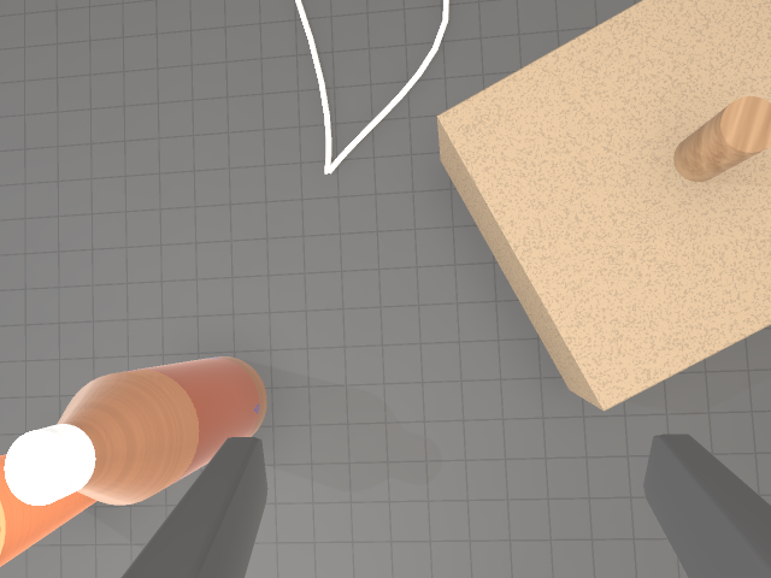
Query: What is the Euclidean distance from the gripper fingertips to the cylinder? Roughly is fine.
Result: 21 cm.
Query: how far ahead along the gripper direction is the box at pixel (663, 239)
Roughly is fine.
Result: 19 cm or so.
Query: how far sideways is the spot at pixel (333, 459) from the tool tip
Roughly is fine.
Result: 6 cm to the left, roughly.
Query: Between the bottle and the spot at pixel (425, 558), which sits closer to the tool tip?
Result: Nearer: the bottle
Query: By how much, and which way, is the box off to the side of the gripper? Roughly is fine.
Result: Should be 13 cm to the right.
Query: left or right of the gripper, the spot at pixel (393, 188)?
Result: Left for the spot at pixel (393, 188).
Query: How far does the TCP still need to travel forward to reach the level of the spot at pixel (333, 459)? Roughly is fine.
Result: 23 cm ahead.
